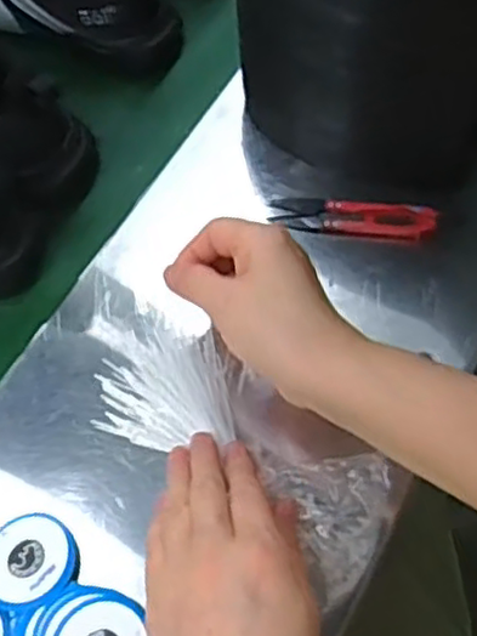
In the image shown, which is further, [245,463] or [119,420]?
[119,420]

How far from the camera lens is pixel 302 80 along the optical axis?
1.567 ft

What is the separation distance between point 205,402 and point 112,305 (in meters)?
0.090

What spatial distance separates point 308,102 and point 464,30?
112mm

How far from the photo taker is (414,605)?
503 mm

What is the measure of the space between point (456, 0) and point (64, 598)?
358 mm

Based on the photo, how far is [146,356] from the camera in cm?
46.6

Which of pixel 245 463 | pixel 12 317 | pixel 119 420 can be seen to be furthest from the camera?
pixel 12 317

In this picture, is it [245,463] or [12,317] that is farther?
[12,317]

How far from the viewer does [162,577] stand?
14.89 inches

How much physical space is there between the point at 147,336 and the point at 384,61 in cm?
20.8

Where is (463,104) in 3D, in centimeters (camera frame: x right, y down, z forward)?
(12.7, -12.1, 44.3)

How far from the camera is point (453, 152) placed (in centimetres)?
47.6

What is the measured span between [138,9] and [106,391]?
281mm

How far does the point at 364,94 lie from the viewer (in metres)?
0.462

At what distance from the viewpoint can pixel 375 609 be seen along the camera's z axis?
49.0 centimetres

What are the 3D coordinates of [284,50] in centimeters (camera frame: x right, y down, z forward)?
(2.8, -15.8, 46.8)

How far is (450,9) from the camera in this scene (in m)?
0.396

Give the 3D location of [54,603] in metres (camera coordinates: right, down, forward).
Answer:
(-0.092, 0.143, 0.408)

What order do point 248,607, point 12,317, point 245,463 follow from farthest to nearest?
1. point 12,317
2. point 245,463
3. point 248,607

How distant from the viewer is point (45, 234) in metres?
0.540

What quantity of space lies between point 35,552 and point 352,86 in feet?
1.025

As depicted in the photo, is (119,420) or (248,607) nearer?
(248,607)
